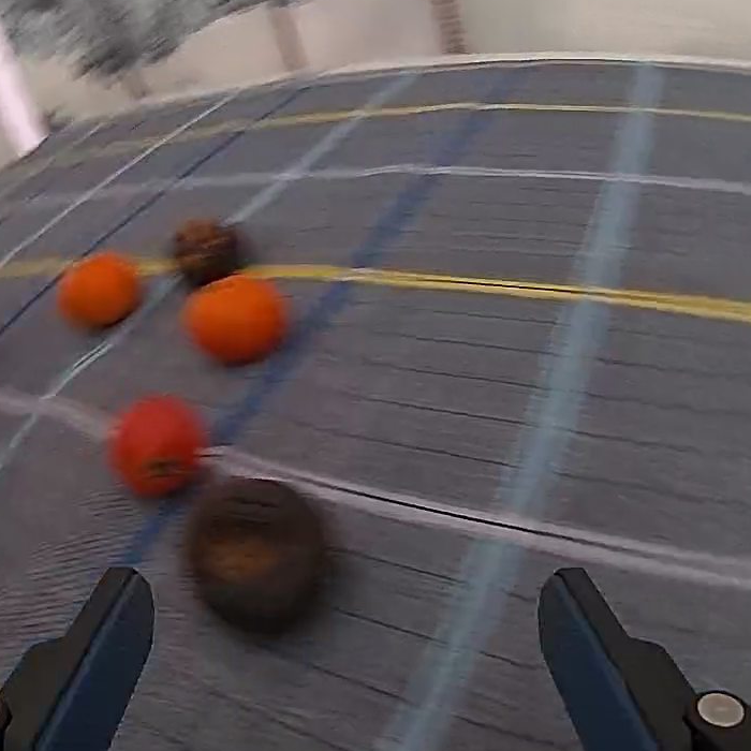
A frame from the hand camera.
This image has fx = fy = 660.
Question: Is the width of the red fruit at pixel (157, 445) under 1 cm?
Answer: no

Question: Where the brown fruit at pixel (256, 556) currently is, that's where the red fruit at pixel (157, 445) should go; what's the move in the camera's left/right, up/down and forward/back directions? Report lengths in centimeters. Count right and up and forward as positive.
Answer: +3.6, -2.4, -4.1

